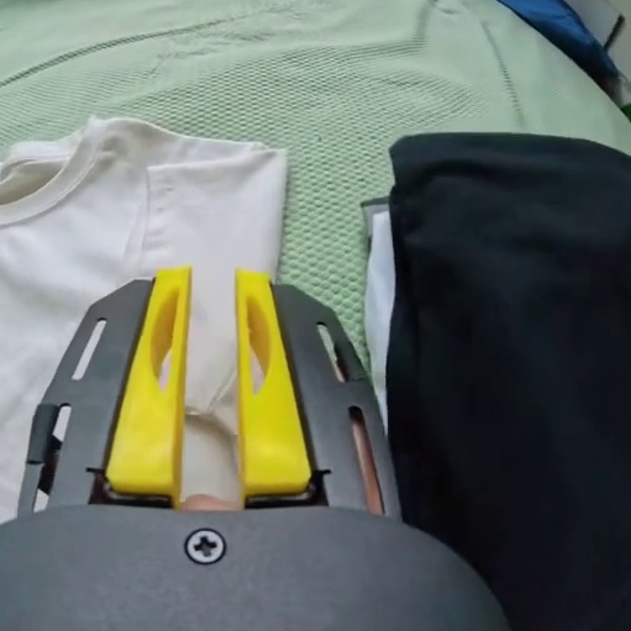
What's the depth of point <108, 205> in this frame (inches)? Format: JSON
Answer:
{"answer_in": 9.9}
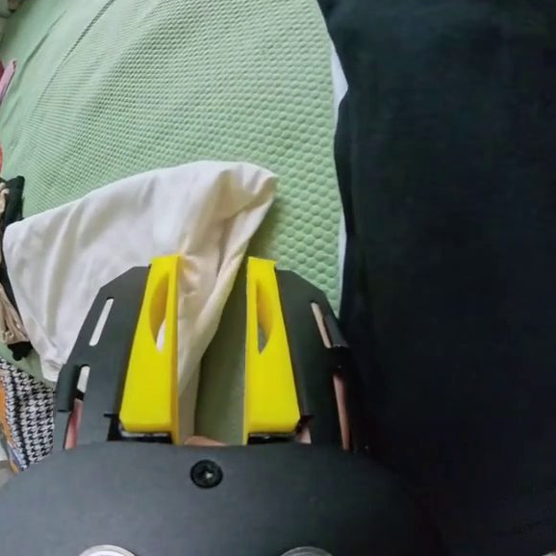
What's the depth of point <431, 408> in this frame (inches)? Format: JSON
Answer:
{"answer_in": 3.2}
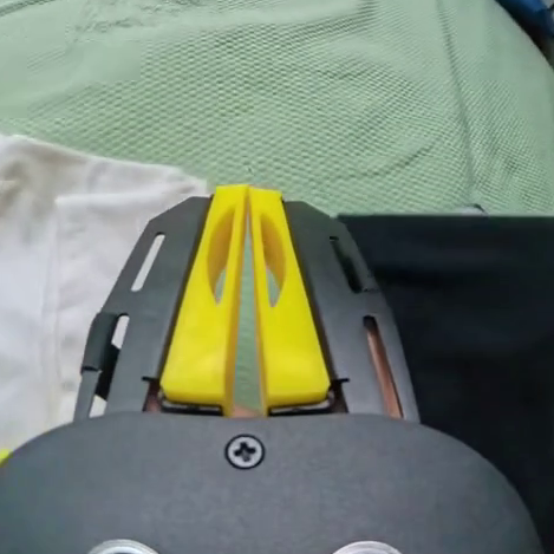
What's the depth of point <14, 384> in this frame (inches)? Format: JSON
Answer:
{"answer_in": 8.0}
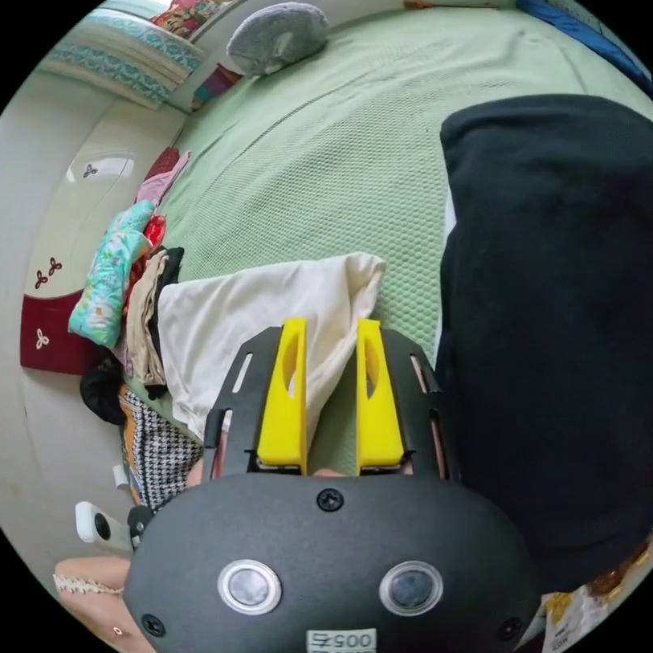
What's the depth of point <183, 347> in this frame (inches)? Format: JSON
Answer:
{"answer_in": 17.2}
